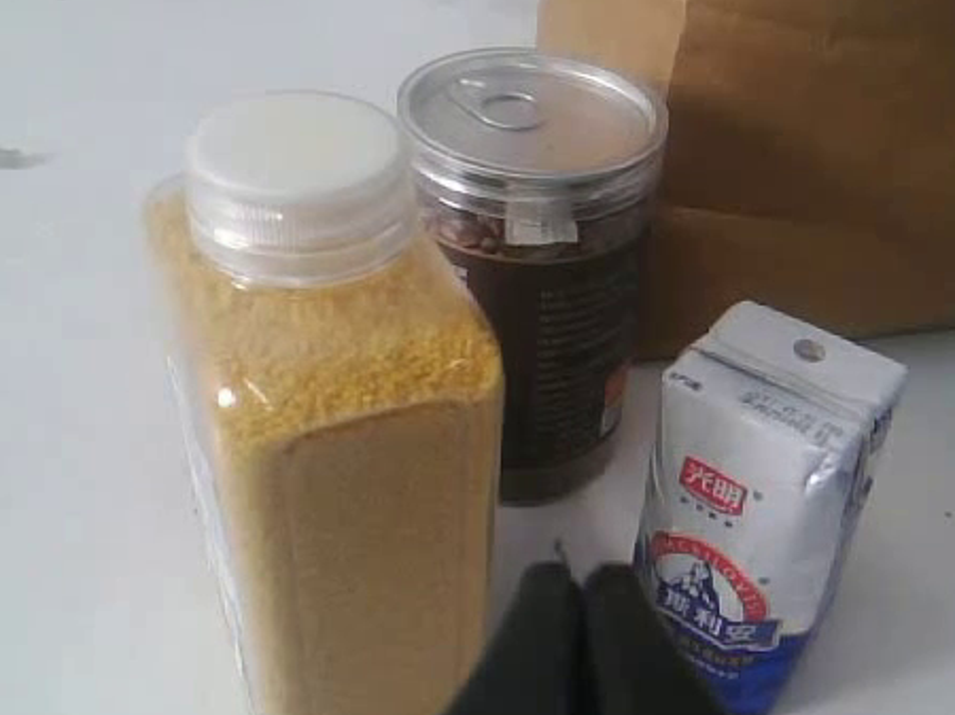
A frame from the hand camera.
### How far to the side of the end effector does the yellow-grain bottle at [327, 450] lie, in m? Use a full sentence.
Centering the tool tip on the yellow-grain bottle at [327, 450] calls for a sideways translation of 0.04 m to the left.

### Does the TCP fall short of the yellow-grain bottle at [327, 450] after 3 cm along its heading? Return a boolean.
True

